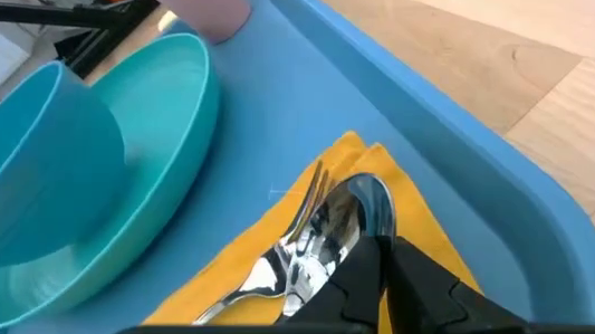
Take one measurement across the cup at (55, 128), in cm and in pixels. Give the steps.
Actual span: about 12.9 cm
Edges: (55, 61), (55, 250)
Apparent span = 250 - 61 = 189 px
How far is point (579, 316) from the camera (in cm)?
9.2
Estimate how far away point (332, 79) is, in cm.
22.3
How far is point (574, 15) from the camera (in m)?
0.167
